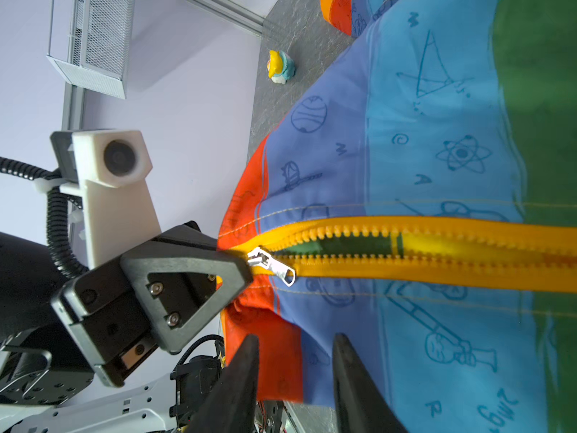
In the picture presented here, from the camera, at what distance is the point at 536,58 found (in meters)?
0.083

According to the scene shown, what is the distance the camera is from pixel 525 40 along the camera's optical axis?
3.33 inches

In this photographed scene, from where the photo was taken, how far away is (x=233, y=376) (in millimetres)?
71

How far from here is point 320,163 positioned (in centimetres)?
11.1

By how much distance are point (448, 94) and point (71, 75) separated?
2.036 feet

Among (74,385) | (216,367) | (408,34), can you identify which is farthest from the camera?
(216,367)

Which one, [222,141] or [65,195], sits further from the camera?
[222,141]

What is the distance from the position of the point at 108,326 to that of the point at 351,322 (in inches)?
4.97

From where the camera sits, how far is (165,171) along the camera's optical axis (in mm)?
615

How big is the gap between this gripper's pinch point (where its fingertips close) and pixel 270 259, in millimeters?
34

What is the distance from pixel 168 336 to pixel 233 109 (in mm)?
628

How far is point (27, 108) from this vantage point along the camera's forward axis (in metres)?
0.501

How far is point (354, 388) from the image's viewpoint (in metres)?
0.067

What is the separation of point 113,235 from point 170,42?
63.7 centimetres

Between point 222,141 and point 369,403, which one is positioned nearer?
point 369,403

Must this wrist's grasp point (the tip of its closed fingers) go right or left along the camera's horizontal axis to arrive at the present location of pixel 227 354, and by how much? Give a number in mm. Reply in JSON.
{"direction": "left", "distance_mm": 33}

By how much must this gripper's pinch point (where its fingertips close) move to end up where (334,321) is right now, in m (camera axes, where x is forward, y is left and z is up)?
(0.008, -0.019, 0.006)

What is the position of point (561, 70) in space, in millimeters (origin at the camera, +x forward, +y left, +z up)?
(79, -94, 47)

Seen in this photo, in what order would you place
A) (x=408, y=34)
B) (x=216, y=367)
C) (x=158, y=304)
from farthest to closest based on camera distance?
(x=216, y=367)
(x=158, y=304)
(x=408, y=34)

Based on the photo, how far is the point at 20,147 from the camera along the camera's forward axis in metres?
0.503

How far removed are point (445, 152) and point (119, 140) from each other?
16.1 centimetres

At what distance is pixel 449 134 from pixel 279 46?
0.540m

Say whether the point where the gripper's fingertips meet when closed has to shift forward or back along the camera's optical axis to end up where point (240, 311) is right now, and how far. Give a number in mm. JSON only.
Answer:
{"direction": "forward", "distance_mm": 32}

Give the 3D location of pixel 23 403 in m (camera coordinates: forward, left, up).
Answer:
(0.210, 0.218, -0.144)

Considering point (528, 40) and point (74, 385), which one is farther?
point (74, 385)

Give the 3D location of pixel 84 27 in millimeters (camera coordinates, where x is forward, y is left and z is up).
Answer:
(405, 343, 298)

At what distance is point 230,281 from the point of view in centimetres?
12.0
